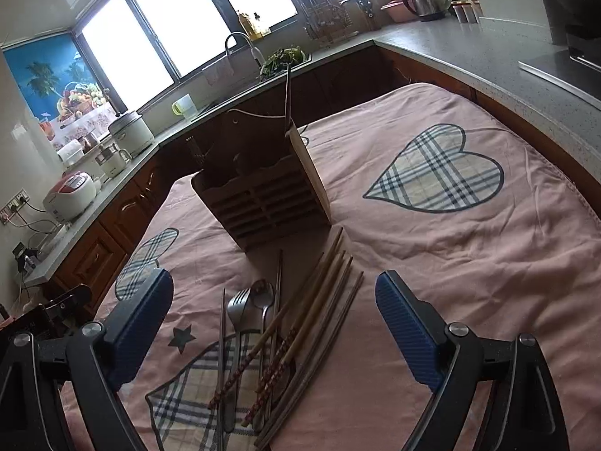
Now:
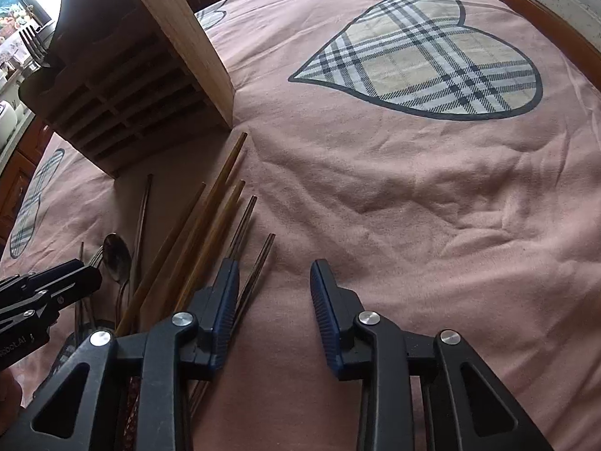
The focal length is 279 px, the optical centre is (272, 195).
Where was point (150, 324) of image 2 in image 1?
[289, 327]
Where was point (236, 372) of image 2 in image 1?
[346, 334]
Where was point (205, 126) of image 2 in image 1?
[317, 223]
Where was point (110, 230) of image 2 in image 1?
[249, 281]
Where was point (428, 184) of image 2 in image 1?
[433, 244]
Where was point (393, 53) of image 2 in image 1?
[420, 178]
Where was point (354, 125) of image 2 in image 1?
[399, 221]
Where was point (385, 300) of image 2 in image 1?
[413, 289]
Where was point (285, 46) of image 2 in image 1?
[358, 174]
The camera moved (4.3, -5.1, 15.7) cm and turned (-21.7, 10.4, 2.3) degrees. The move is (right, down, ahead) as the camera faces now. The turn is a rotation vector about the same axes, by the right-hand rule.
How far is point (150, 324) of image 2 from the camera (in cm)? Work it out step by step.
Match in image 1: (289, 327)
Lens distortion: too large to triangulate
Estimated depth ≈ 14.1 cm
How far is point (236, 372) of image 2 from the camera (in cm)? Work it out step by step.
Match in image 1: (346, 334)
Lens distortion: too large to triangulate
Estimated depth ≈ 11.0 cm
